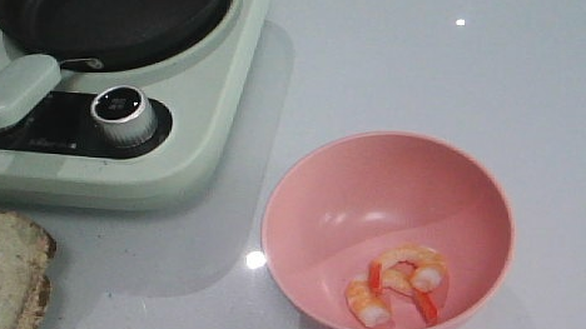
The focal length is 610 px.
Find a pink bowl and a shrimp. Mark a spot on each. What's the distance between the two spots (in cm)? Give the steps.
Pink bowl: at (368, 193), depth: about 37.4 cm
Shrimp: at (366, 305), depth: about 35.1 cm
Difference in the image plane: about 6.7 cm
Depth difference = 37.4 - 35.1 = 2.3 cm
Distance = sqrt(difference in the image plane^2 + depth difference^2) = sqrt(6.7^2 + 2.3^2) = 7.1 cm
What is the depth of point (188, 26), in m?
0.41
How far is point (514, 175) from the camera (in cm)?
41.8
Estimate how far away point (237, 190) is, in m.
0.42
